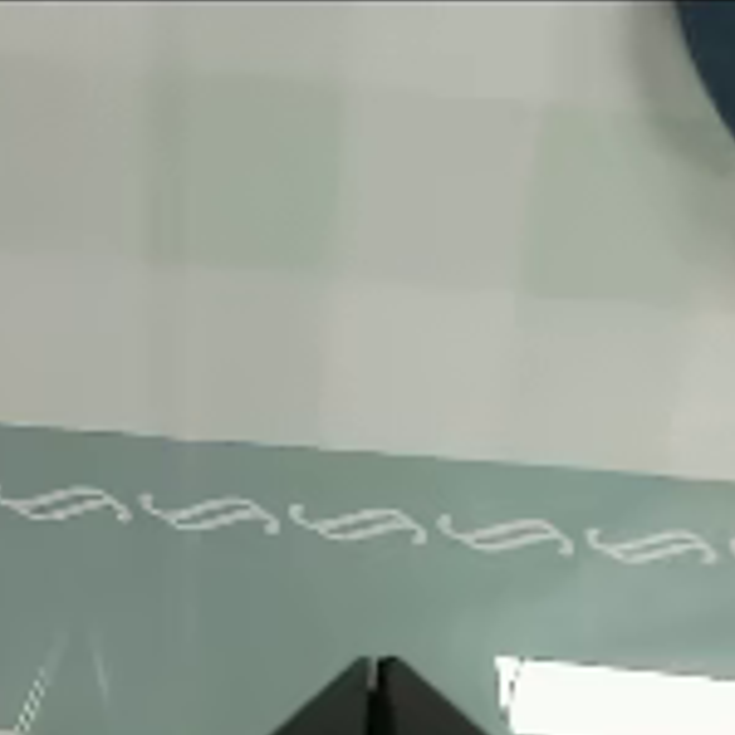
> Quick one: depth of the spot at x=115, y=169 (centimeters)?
24.4 centimeters
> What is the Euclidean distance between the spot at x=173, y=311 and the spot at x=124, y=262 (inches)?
0.6 inches
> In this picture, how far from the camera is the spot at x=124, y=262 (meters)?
0.253 meters
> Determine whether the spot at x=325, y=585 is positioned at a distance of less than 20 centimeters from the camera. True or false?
false
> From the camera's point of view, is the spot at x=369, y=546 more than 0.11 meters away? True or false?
true
